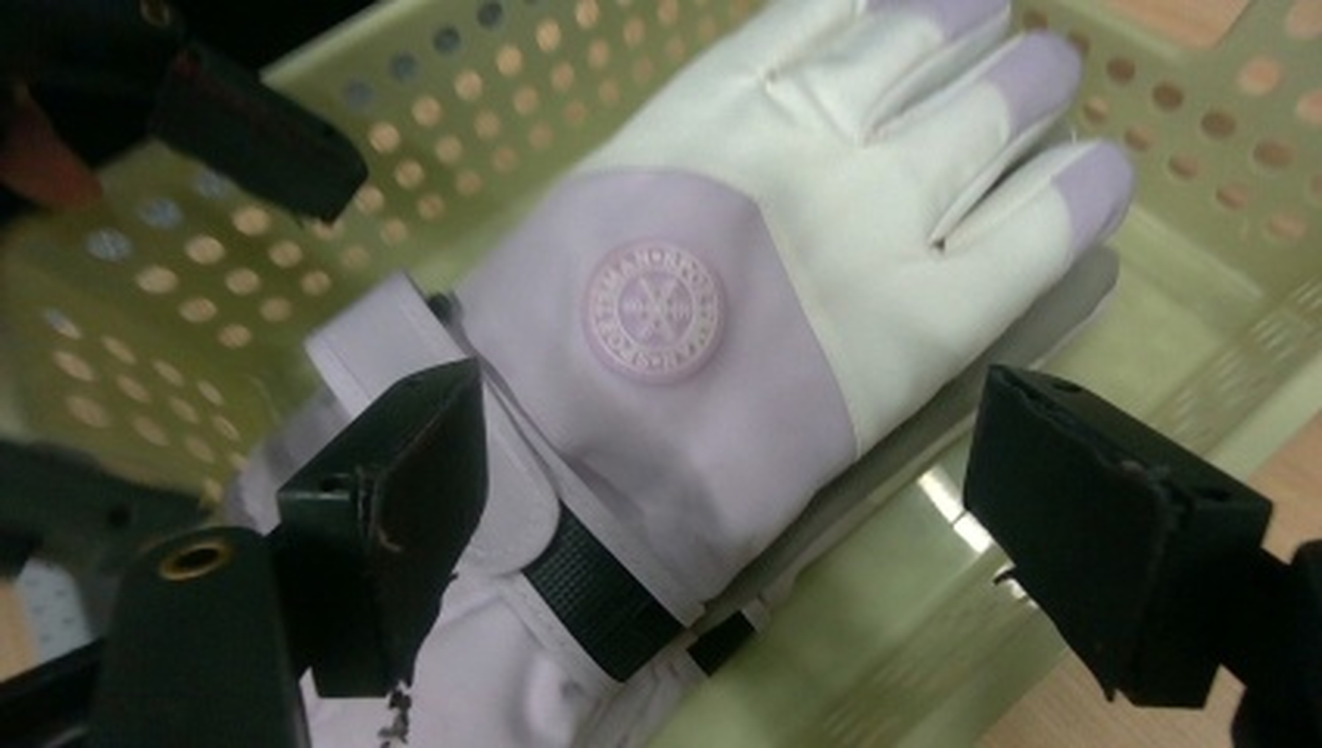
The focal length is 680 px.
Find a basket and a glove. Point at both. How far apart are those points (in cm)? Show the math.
Basket: pixel (173, 288), depth ≈ 19.3 cm
Glove: pixel (777, 260), depth ≈ 14.8 cm
Difference across the image ≈ 16.6 cm
Depth difference = 19.3 − 14.8 = 4.5 cm
Total distance = √(difference across the image² + depth difference²) = √(16.6² + 4.5²) = 17.2 cm
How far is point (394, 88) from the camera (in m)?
0.20
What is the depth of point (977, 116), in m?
0.16
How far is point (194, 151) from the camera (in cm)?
14.7
